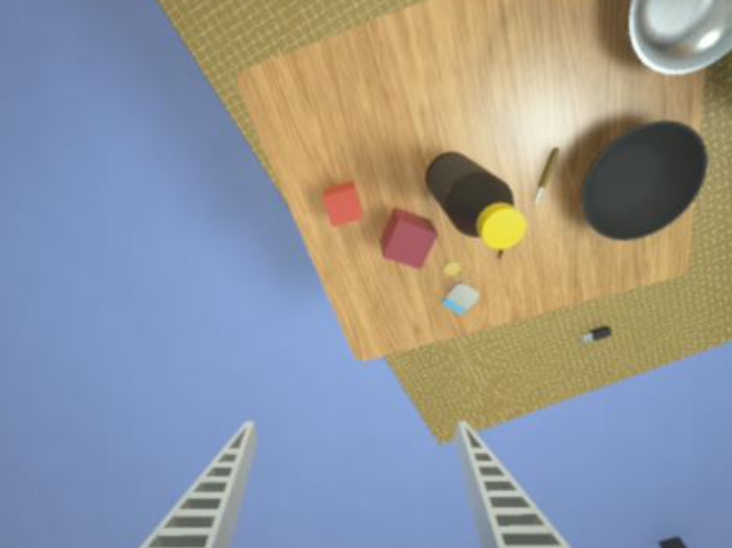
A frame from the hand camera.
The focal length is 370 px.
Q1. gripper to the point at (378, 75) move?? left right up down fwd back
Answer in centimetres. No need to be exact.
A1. The point at (378, 75) is 2 centimeters to the right, 11 centimeters up and 30 centimeters forward.

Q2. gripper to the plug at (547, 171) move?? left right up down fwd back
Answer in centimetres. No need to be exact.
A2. The plug at (547, 171) is 20 centimeters to the right, 2 centimeters up and 30 centimeters forward.

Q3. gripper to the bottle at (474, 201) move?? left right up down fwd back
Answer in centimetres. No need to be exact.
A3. The bottle at (474, 201) is 9 centimeters to the right, 3 centimeters up and 18 centimeters forward.

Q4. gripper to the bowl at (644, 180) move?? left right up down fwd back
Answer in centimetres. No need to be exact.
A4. The bowl at (644, 180) is 31 centimeters to the right, 1 centimeter up and 30 centimeters forward.

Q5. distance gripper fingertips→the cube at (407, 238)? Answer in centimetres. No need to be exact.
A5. 27 centimeters.

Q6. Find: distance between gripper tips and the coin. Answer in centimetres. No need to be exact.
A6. 34 centimeters from the fingertips.

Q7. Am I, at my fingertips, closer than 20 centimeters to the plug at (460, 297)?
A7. no

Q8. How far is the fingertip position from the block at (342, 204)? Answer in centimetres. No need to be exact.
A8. About 27 centimeters.

